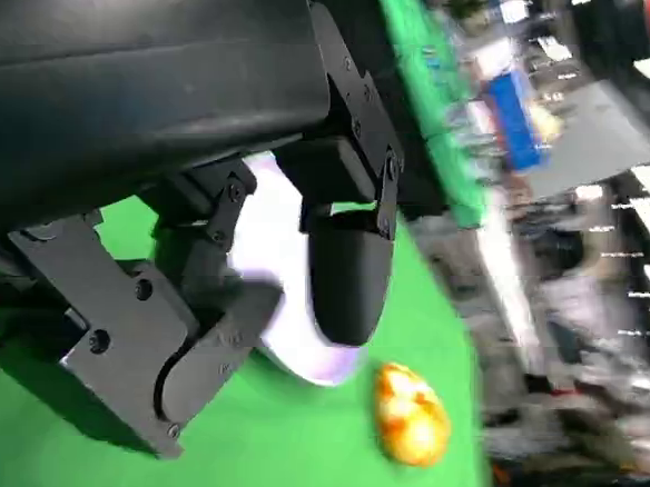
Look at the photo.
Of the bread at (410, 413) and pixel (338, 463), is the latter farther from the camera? No
